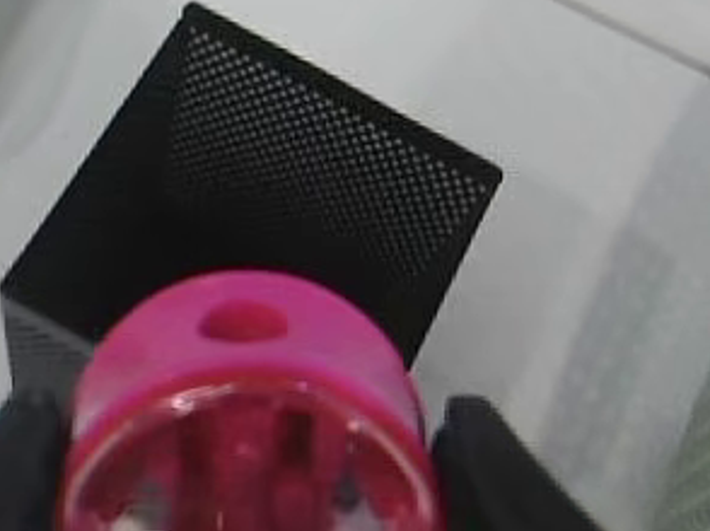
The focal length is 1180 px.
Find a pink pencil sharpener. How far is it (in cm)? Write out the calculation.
Position in the image: (252, 522)
Endpoints: (63, 488), (433, 488)
Apparent size = 433 − 63 = 370 px
Real size ≈ 3.1 cm
Distance from the camera = focal length × real size / apparent size = 1180 × 3.1 / 370 = 9.9 cm
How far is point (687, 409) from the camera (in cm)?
33.3
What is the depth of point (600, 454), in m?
0.323
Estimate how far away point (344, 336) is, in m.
0.111
